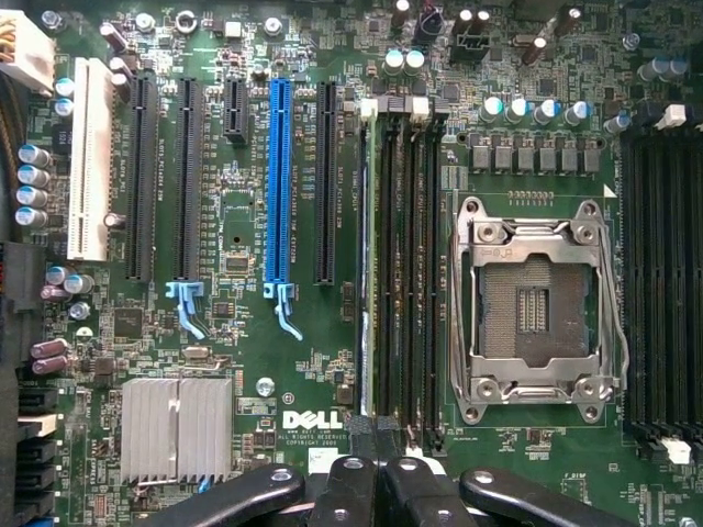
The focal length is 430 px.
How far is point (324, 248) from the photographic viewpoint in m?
0.193

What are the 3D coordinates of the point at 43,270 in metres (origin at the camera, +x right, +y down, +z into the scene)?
(-0.132, 0.001, 0.184)

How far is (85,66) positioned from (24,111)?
0.125ft

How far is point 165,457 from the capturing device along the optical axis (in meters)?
0.182

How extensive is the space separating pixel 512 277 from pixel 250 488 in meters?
0.153

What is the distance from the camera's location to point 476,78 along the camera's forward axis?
0.204m

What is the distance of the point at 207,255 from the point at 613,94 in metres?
0.207

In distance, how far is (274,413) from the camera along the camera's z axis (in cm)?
19.3

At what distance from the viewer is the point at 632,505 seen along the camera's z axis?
0.653ft

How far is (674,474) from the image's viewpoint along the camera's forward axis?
0.200 metres

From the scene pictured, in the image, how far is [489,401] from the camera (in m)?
0.192

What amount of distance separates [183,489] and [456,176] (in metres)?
0.188

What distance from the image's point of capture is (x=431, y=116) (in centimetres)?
18.9

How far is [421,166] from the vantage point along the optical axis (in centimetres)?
19.8

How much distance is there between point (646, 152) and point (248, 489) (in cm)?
22.2

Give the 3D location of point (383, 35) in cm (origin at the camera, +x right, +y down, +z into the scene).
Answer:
(1.6, -11.0, 20.3)

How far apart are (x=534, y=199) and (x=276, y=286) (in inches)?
4.95

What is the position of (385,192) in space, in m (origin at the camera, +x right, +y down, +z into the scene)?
(0.016, -0.034, 0.197)
